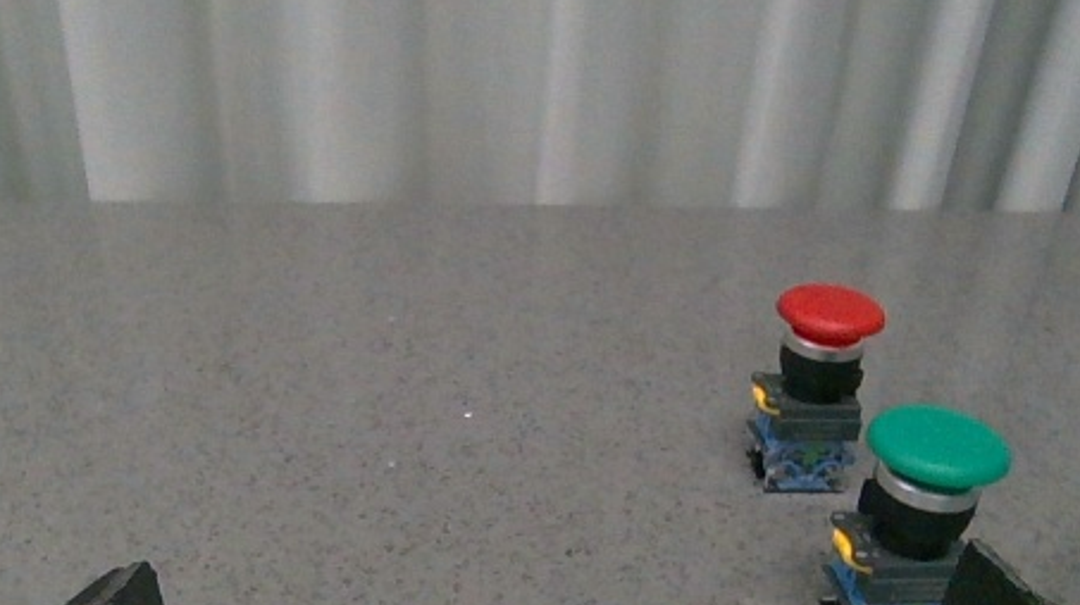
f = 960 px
### If y grows downward from the top of the photo, does the red-capped button near 828,313 have a bigger y than the green button near 940,448?
No

### If the red-capped button near 828,313 were pushed sideways toward the image's middle, would it go left or right?
Left

